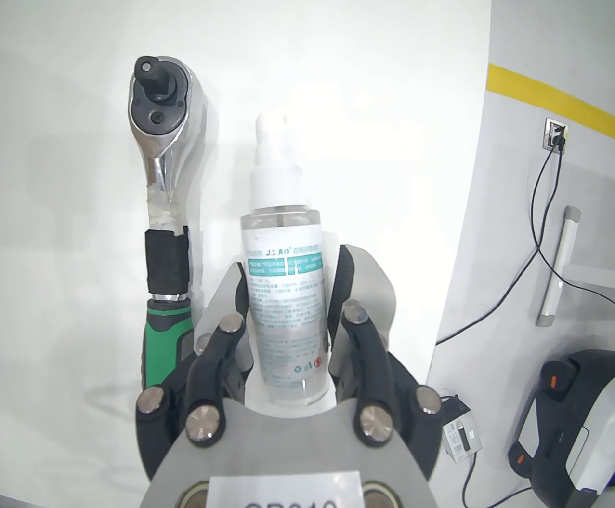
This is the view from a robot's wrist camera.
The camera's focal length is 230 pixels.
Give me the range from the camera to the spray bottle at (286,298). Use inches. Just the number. 3.8
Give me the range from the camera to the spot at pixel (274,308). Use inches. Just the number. 3.8
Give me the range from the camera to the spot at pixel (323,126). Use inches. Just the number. 5.2
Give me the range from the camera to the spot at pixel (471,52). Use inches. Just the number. 5.4
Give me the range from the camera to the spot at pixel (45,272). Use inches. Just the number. 5.0
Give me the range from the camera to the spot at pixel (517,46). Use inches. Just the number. 32.0
